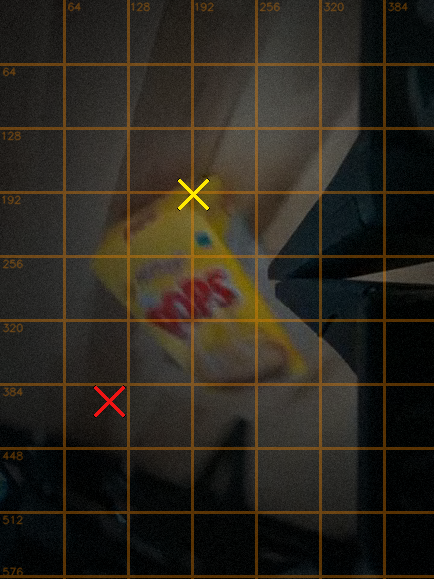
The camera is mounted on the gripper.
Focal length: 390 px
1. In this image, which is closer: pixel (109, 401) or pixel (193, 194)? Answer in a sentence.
Pixel (193, 194) is the nearer one.
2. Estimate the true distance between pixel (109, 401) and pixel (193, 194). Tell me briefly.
Around 26.3 centimeters, point to point.
